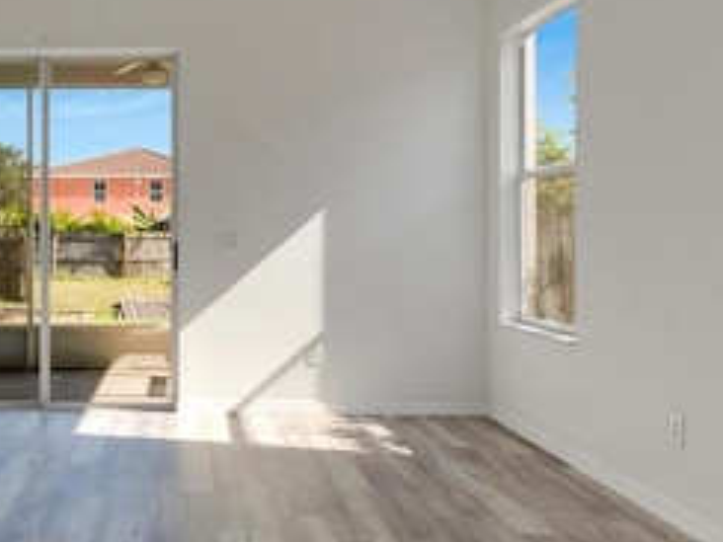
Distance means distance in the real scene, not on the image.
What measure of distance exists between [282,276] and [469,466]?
1.63m

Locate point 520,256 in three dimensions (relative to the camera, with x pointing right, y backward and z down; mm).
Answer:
(871, -5432, -100)

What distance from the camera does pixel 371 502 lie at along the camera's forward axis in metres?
3.78

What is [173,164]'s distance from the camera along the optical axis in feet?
17.4

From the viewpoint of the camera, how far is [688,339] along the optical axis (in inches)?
143

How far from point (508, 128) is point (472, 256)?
2.65 feet

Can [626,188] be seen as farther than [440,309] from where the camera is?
No

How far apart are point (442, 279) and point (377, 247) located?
1.48 feet

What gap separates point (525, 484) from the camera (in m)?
4.19

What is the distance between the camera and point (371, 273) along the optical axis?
550 centimetres

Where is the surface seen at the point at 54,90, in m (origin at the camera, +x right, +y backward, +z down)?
(-1.98, -5.25, -1.17)

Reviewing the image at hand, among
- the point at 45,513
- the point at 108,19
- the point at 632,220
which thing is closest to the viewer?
the point at 45,513

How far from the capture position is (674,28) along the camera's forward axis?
3631 millimetres

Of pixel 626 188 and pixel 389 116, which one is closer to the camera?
pixel 626 188

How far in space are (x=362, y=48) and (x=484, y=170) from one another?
1.06m

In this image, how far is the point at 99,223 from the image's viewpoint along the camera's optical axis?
5.35 m

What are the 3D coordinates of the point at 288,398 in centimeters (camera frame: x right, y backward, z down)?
(-49, -546, 79)

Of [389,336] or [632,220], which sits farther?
[389,336]

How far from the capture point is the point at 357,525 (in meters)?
3.46

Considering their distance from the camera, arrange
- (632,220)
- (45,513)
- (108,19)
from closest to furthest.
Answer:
(45,513), (632,220), (108,19)

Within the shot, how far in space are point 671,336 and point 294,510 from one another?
162cm

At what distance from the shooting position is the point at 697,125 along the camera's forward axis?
3.52 meters

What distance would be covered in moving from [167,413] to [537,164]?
2.64 m
